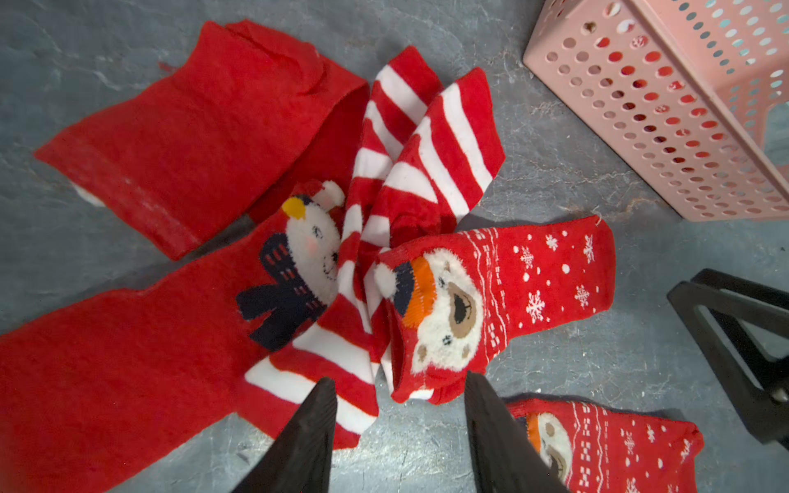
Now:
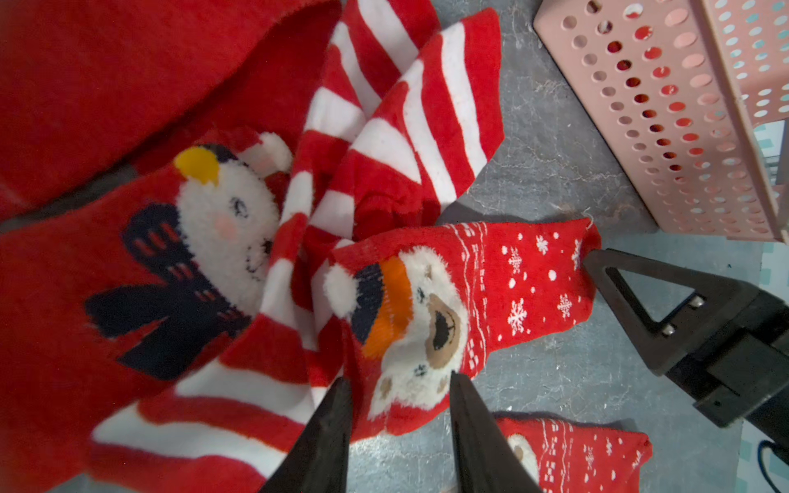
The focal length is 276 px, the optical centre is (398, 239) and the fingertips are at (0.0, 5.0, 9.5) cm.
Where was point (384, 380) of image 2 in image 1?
[421, 347]
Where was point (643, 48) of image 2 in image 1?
[619, 68]
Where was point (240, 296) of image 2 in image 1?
[321, 290]
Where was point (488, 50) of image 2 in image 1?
[480, 97]
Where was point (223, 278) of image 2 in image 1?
[311, 277]
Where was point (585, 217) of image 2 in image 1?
[594, 215]
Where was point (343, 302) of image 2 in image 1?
[388, 288]
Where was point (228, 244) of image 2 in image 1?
[313, 255]
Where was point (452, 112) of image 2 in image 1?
[457, 146]
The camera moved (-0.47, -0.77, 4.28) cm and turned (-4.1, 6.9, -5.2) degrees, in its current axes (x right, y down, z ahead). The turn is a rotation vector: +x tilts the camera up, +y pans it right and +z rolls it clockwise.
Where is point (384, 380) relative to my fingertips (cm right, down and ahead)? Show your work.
In image 1: (421, 347)
Lens distortion: small
Without the rotation = (421, 347) rotated by (4.1, -6.9, 5.2) degrees = (379, 325)
Disparity in y = 325 − 380 = -55 px
Pixels from centre = 325 − 239 = 86 px
Depth = (focal length × move down − pixels from centre × move ahead) / disparity = (276 × (-0.77) − 86 × 4.28) / (-55) = (-212.52 − 368.08) / (-55) = -580.6 / (-55) = 10.6 cm
Right of the camera ≈ -0.5 cm
Down from the camera ≈ 5.1 cm
From the fingertips = (right, down, depth) − fingertips = (-0.5, 5.1, 10.6) − (0.0, 5.0, 9.5) = (-0.5, 0.1, 1.1) cm
Between the fingers? maybe
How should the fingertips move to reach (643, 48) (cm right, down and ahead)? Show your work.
In image 1: (619, 68)
Lens distortion: small
Without the rotation = (619, 68) rotated by (4.1, -6.9, 5.2) degrees = (591, 75)
Disparity in x = 591 − 643 = -52 px
Pixels from centre = 591 − 398 = 193 px
Depth = (focal length × move right − pixels from centre × move ahead) / disparity = (276 × (-0.47) − 193 × 4.28) / (-52) = (-129.72 − 826.04) / (-52) = -955.76 / (-52) = 18.4 cm
Right of the camera ≈ 16.4 cm
Down from the camera ≈ -11.9 cm
From the fingertips = (right, down, depth) − fingertips = (16.4, -11.9, 18.4) − (0.0, 5.0, 9.5) = (16.4, -16.9, 8.9) cm
Between the fingers? no
